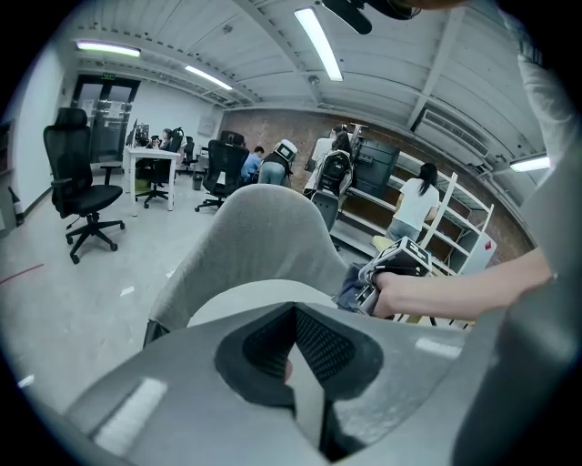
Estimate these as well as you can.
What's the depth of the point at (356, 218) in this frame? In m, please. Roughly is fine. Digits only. 2.09
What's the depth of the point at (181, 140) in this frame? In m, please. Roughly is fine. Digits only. 1.38
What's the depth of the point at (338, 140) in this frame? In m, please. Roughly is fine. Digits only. 1.10
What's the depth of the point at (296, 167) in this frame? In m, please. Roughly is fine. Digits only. 3.02
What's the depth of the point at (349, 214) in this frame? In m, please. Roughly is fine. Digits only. 2.16
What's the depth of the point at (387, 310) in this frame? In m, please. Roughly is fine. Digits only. 0.16
